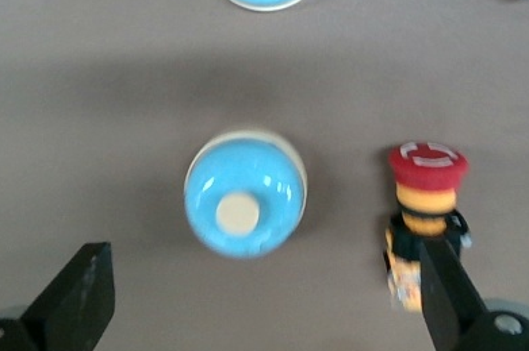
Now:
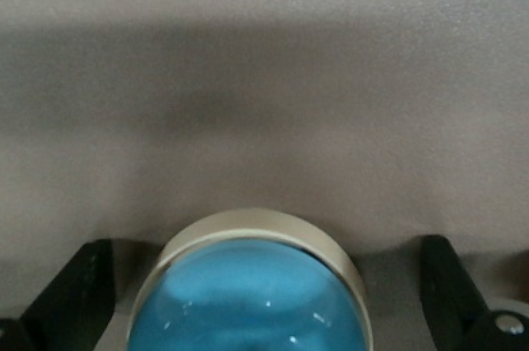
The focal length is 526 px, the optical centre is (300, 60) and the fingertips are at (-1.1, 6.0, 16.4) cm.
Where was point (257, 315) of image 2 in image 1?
[249, 172]
